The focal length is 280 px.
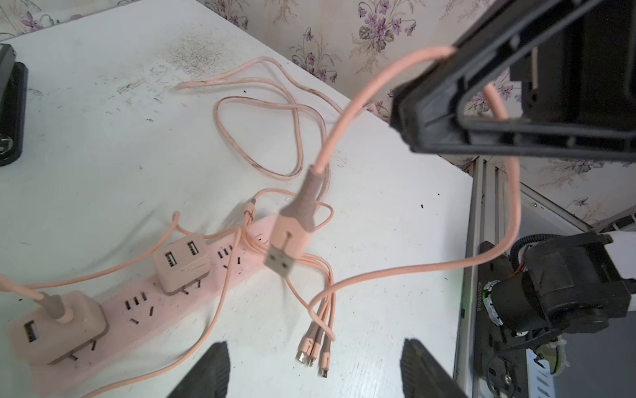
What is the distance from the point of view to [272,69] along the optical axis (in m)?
0.525

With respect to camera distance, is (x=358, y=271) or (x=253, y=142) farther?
(x=253, y=142)

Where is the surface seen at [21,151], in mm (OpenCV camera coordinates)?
(-323, -48, 301)

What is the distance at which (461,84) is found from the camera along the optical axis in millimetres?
75

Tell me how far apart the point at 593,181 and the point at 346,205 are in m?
0.515

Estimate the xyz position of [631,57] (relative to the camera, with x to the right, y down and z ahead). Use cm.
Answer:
(8.7, -3.7, 7.6)

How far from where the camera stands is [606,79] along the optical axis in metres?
0.083

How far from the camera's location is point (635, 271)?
0.861 ft

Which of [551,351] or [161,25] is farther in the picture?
[161,25]

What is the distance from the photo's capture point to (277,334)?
0.947ft

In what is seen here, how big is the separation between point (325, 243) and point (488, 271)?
258 millimetres

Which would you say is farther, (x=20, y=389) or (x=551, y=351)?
(x=551, y=351)

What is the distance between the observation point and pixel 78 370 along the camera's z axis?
20.7 cm

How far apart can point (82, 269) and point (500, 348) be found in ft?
1.559

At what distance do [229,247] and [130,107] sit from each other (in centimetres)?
24.8

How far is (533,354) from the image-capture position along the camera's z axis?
1.243ft

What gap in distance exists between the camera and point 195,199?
338mm
